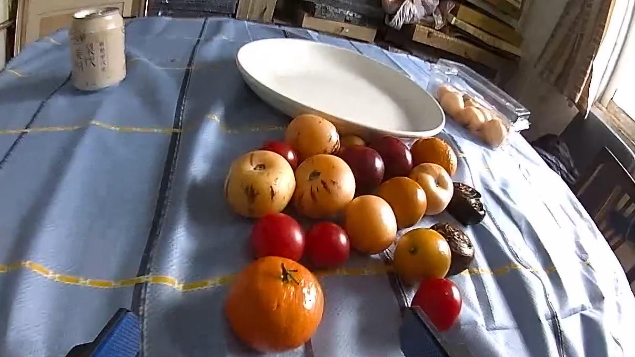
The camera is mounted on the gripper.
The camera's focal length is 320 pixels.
**Question:** Scanning the image right to left, which of the big orange mandarin at x=274, y=304 or the red tomato at x=437, y=302 would the arm reach last?
**Answer:** the big orange mandarin

**Question:** If the red tomato at x=437, y=302 were moved slightly leftward in the frame, would it get farther from the big orange mandarin at x=274, y=304 in the image?
**Answer:** no

